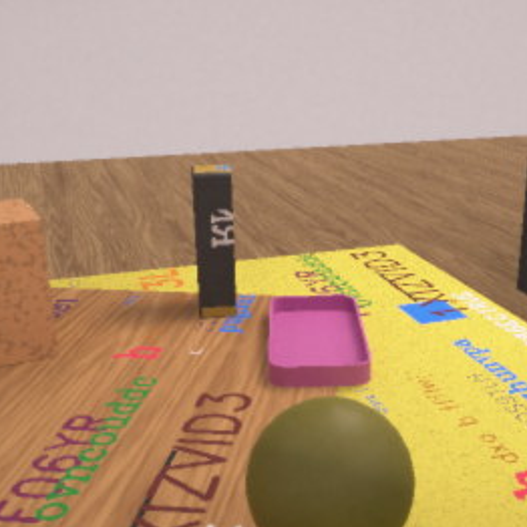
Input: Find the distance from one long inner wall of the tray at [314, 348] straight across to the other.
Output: 49 mm
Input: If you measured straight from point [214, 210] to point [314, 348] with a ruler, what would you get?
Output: 102 mm
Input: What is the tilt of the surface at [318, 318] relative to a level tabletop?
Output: 2 degrees
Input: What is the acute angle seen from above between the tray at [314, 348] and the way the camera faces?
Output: 2 degrees
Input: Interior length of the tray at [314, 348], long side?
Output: 101 mm
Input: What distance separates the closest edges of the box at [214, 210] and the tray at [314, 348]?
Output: 21 mm
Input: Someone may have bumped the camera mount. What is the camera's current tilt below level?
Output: 17 degrees
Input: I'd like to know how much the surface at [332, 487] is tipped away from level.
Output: 62 degrees
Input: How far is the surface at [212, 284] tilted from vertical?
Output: 0 degrees
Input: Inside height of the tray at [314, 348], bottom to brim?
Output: 10 mm
